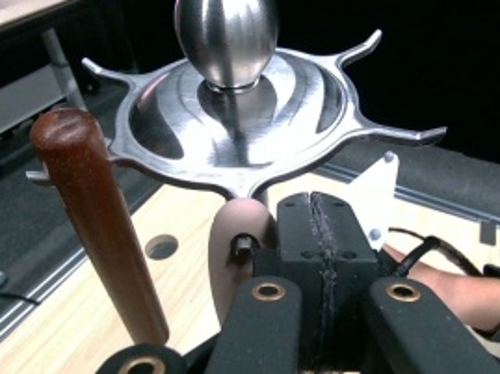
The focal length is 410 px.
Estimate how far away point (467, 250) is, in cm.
58.2
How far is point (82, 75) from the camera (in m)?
2.257
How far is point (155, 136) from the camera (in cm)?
12.9
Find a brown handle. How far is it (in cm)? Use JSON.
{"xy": [67, 140], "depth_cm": 11.0}
